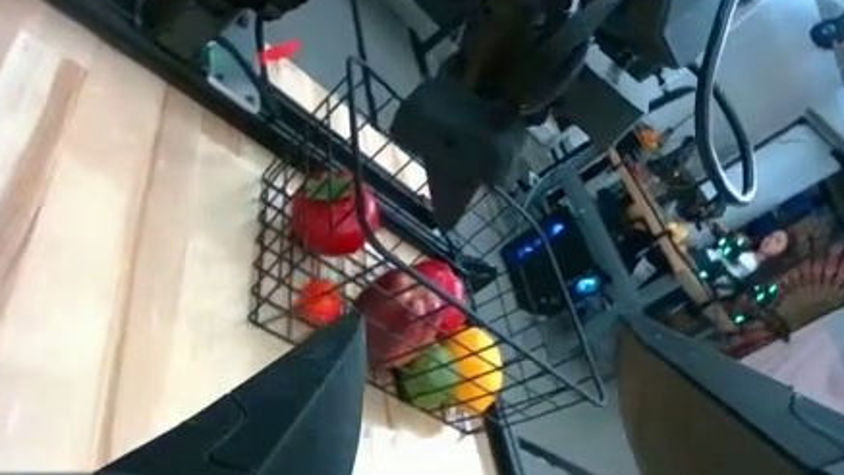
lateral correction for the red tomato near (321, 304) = left
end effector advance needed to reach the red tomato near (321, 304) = 13.1in
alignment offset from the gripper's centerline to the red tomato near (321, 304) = 4.1in left, 6.2in down
